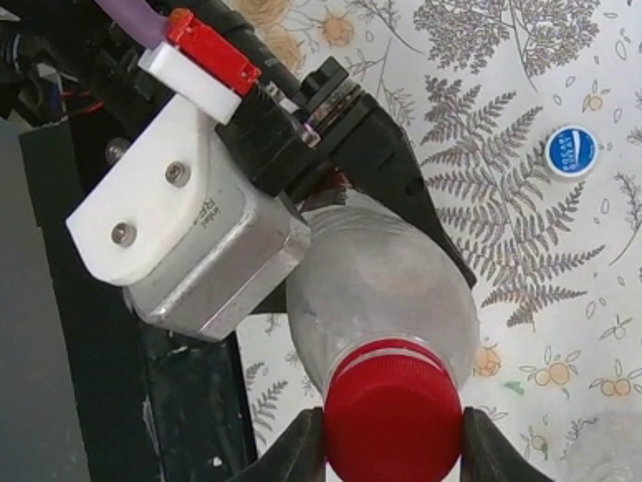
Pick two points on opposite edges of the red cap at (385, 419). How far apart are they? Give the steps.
Physical size ≈ 2.9 cm
Edge pixels: (325, 419), (460, 419)
Size in the image = 460 - 325 = 135 px
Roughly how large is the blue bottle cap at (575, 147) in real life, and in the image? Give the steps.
Physical size ≈ 2.8 cm
Edge pixels: (553, 170), (589, 134)
Size in the image = √((589 - 553)² + (170 - 134)²) = 51 px
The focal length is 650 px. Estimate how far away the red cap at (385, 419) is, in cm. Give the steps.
Distance from the camera = focal length · physical size / size in the image = 650 · 2.9 / 135 = 14.0 cm
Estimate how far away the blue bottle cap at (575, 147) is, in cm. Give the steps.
Distance from the camera = focal length · physical size / size in the image = 650 · 2.8 / 51 = 35.7 cm
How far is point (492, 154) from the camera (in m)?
0.383
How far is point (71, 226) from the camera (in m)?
0.162
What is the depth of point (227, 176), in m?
0.147
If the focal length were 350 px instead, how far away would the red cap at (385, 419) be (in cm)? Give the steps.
Distance from the camera = focal length · physical size / size in the image = 350 · 2.9 / 135 = 7.5 cm
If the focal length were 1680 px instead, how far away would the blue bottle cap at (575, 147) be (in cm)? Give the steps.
Distance from the camera = focal length · physical size / size in the image = 1680 · 2.8 / 51 = 92.2 cm
